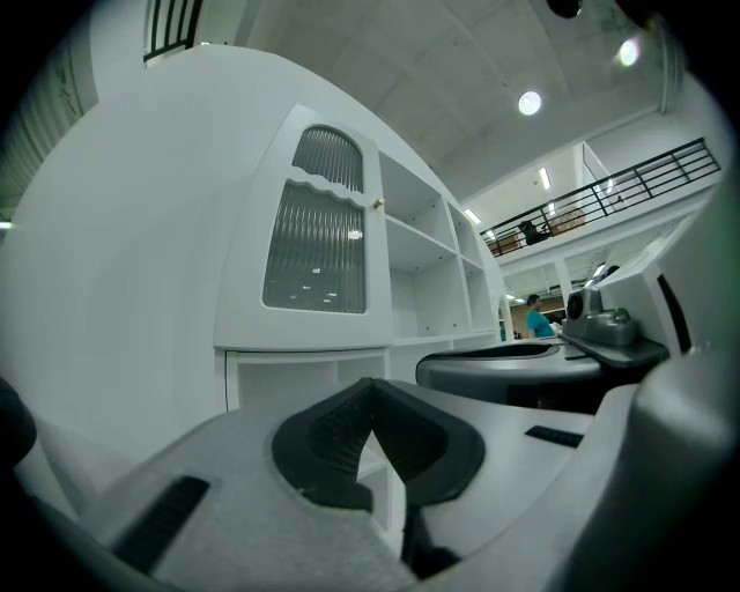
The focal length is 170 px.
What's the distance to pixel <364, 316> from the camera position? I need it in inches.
Close to 12.4 in.
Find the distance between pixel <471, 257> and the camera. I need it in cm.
It's about 85.4 cm away.
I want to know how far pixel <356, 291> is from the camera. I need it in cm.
It's 32.5 cm away.
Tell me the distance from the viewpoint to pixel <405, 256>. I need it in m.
Estimated at 0.657 m.
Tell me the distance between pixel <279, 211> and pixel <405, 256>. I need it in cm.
They're about 48.8 cm apart.
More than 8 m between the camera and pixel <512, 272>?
No.
